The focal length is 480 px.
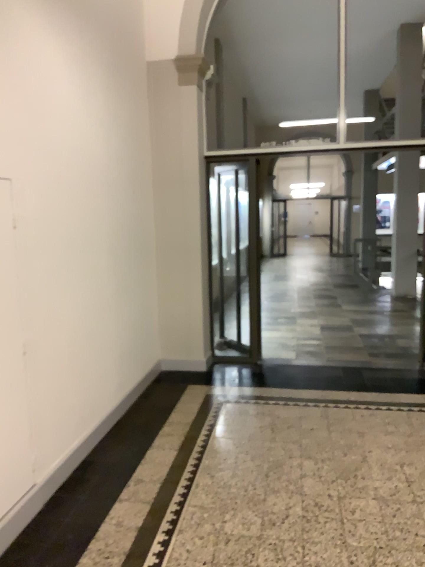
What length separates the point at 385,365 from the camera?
464cm

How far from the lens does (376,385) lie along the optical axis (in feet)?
13.8

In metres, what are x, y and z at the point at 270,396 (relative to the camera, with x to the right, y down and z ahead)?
(0.50, 1.01, 4.03)

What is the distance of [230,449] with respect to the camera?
124 inches

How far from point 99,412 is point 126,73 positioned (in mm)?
2756

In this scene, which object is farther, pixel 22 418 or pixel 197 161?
pixel 197 161

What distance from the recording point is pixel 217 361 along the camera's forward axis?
489 centimetres

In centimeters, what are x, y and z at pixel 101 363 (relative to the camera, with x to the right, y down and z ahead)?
(-81, 63, 349)

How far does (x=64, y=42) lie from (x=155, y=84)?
1710 millimetres

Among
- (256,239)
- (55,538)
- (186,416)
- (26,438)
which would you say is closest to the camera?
(55,538)

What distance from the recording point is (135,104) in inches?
169

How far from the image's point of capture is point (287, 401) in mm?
3936

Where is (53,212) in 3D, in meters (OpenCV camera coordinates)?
(-0.92, -0.38, 2.76)

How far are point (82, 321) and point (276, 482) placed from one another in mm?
1579

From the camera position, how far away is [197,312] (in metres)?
4.69

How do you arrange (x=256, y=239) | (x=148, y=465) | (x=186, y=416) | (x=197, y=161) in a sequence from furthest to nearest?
(x=256, y=239) > (x=197, y=161) > (x=186, y=416) > (x=148, y=465)

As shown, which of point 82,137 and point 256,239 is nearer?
point 82,137

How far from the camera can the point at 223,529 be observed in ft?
7.70

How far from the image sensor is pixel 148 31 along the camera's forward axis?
14.6 ft

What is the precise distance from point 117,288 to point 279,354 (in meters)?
1.92

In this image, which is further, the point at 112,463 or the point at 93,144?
the point at 93,144

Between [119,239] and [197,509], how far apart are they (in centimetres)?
217

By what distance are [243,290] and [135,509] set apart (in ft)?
9.12
